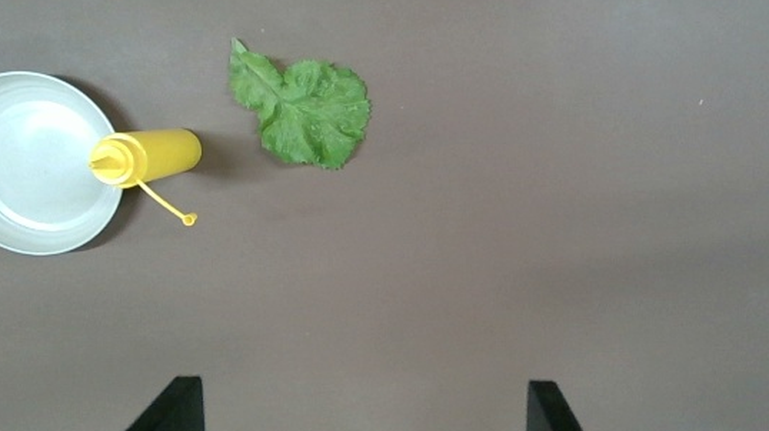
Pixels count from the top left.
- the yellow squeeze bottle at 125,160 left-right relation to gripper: left
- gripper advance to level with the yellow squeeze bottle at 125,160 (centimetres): 30.5
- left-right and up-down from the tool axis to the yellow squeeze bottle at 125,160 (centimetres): left: 22.1; up: 5.1
